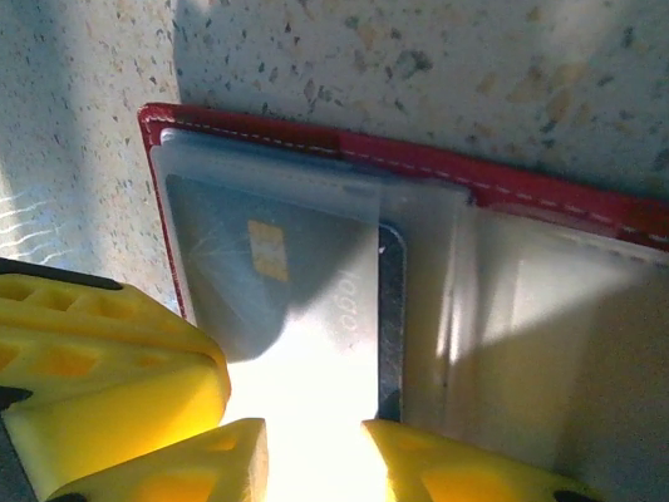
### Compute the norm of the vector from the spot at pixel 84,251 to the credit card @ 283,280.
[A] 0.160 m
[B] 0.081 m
[A] 0.160 m

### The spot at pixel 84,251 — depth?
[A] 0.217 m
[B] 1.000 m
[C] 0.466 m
[A] 0.217 m

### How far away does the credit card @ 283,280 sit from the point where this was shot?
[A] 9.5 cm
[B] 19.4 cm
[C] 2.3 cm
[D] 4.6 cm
[A] 9.5 cm

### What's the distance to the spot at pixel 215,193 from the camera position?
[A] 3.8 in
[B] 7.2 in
[A] 3.8 in

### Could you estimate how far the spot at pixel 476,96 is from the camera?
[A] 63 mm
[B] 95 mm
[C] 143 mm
[A] 63 mm

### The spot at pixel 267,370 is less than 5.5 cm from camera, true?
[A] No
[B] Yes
[A] No

